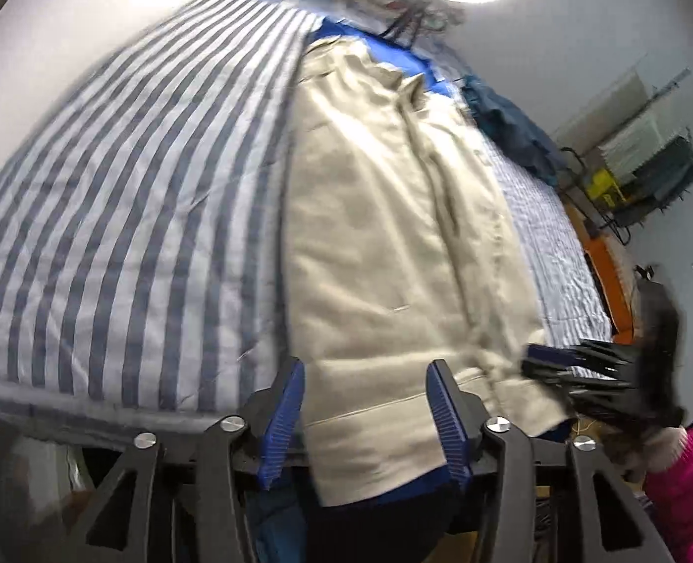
the spot at (x=375, y=416) distance from lens - 156 millimeters.
the spot at (x=251, y=167) distance from lens - 224 millimeters.
the spot at (x=398, y=391) distance from lens - 170 millimeters.
the spot at (x=473, y=447) distance from lens - 67 millimeters.
the spot at (x=436, y=453) distance from lens - 157 millimeters.
the spot at (x=330, y=236) distance from lens - 196 millimeters.
range to the spot at (x=448, y=378) - 99 millimeters.
the spot at (x=436, y=453) distance from the spot at (x=448, y=378) - 92 millimeters.
